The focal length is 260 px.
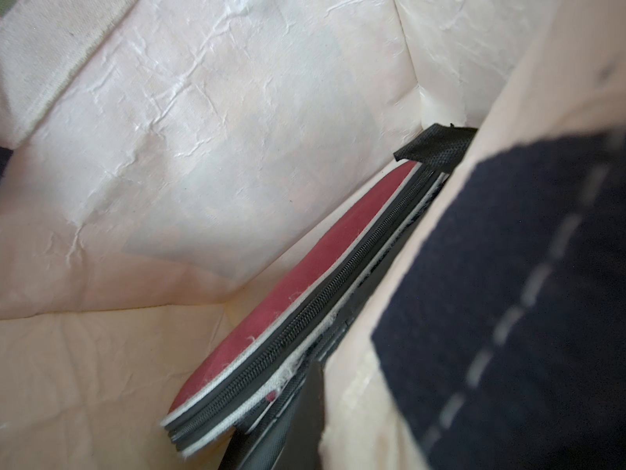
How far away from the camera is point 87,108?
0.150 m

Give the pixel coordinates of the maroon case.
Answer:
(289, 293)

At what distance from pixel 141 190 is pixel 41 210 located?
5.5 cm

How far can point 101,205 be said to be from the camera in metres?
0.190

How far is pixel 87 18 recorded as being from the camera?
0.410 ft

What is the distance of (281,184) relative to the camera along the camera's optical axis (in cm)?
25.8

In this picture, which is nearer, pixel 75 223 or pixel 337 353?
pixel 337 353

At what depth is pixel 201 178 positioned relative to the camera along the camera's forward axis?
218 mm

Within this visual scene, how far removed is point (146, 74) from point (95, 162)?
6.3 cm

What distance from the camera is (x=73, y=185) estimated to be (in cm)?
17.3

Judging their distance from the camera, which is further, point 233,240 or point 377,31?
point 233,240

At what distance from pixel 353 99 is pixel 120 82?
0.540 feet

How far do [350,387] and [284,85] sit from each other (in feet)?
0.632

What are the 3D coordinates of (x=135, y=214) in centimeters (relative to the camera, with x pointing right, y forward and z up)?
(-14.0, 21.1, 1.5)

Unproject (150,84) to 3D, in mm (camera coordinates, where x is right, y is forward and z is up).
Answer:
(-97, 157, 84)

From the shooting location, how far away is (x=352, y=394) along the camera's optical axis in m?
0.074

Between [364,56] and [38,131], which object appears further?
[364,56]

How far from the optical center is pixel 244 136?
21.1cm
